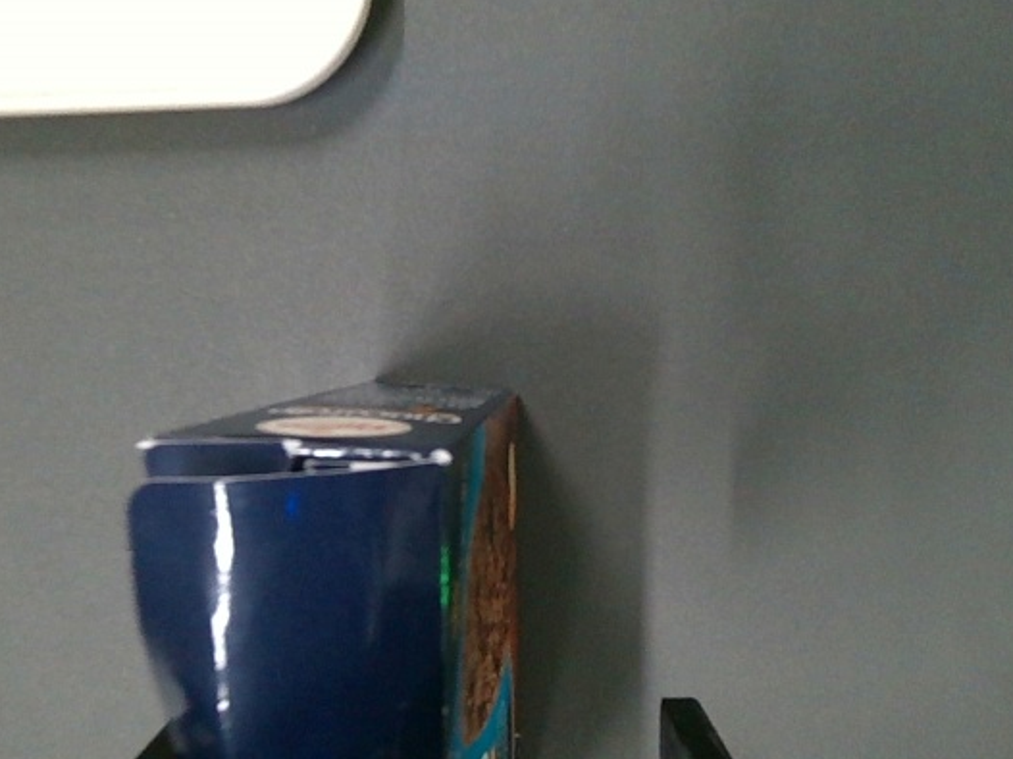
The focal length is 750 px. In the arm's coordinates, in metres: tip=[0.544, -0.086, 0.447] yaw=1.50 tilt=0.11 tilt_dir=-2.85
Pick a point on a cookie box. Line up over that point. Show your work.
Cookie box: pixel (320, 661)
Spot straight below the gripper: (435, 700)
Error right in the image ≈ -0.007 m
Error up in the image ≈ 0.031 m
Image right, in the arm's axes = (cos(yaw), sin(yaw)) = (cos(1.50), sin(1.50)) = (0.071, 0.997)
Image up, in the arm's axes = (-sin(yaw), cos(yaw)) = (-0.997, 0.071)
Move = error right * image right + error up * image up = -0.007 * (0.071, 0.997) + 0.031 * (-0.997, 0.071) = (-0.031, -0.005) m
Target = tip + move = (0.544, -0.086) + (-0.031, -0.005) = (0.513, -0.091) m
Distance to move = sqrt((-0.031)^2 + (-0.005)^2) = 0.031 m
Lined up before moving (within 0.02 m)? 0.031 >= 0.02, so no
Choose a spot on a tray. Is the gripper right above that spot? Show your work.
Tray: pixel (101, 45)
Spot straight below the gripper: (435, 700)
Error right in the image ≈ -0.096 m
Error up in the image ≈ 0.164 m
Image right, in the arm's axes = (cos(yaw), sin(yaw)) = (cos(1.50), sin(1.50)) = (0.071, 0.997)
Image up, in the arm's axes = (-sin(yaw), cos(yaw)) = (-0.997, 0.071)
Move = error right * image right + error up * image up = -0.096 * (0.071, 0.997) + 0.164 * (-0.997, 0.071) = (-0.170, -0.084) m
Target = tip + move = (0.544, -0.086) + (-0.170, -0.084) = (0.374, -0.170) m
Distance to move = sqrt((-0.170)^2 + (-0.084)^2) = 0.190 m
Lined up (within 0.02 m)? 0.190 >= 0.02, so no
